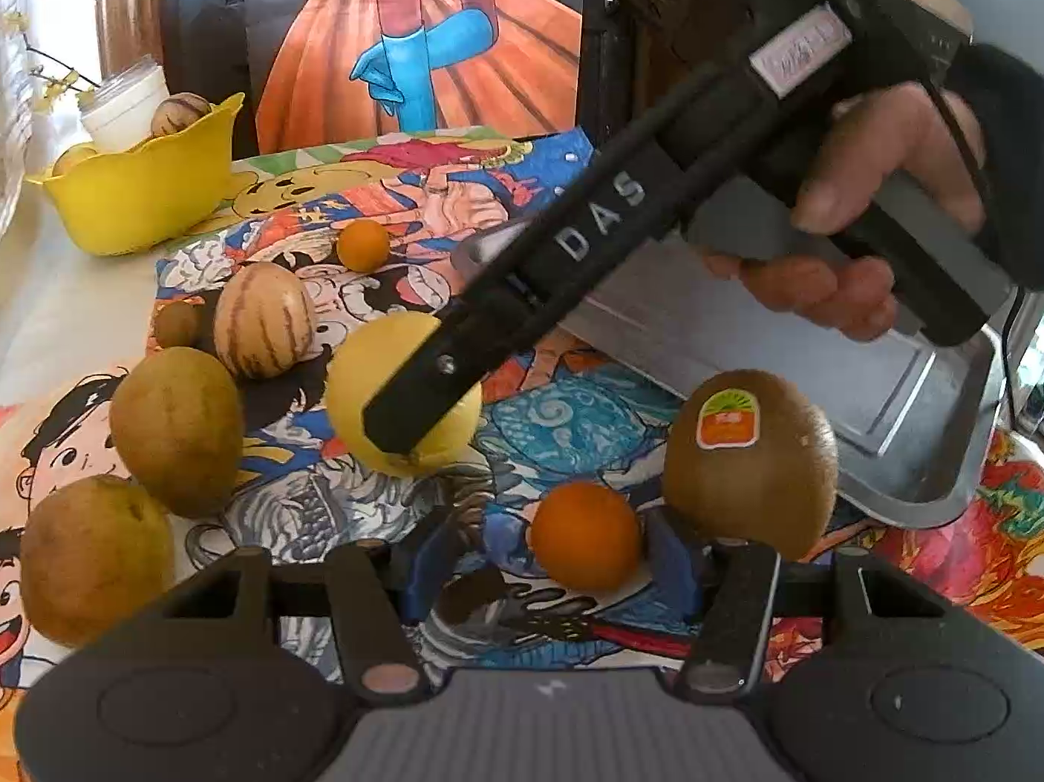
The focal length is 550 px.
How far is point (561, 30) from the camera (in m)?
0.859
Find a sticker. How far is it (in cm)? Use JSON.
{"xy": [727, 424], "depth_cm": 14.4}
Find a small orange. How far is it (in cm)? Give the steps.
Position in the image: (583, 535)
Edge pixels: (584, 482), (584, 590)
Apparent size = 590 − 482 = 108 px
Physical size ≈ 3.0 cm
Distance = focal length × physical size / apparent size = 550 × 3.0 / 108 = 15.3 cm
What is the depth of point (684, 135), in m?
0.102
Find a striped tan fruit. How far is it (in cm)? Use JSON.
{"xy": [265, 317], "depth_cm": 21.7}
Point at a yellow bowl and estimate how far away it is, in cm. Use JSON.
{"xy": [129, 199], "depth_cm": 31.6}
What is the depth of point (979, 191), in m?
0.119
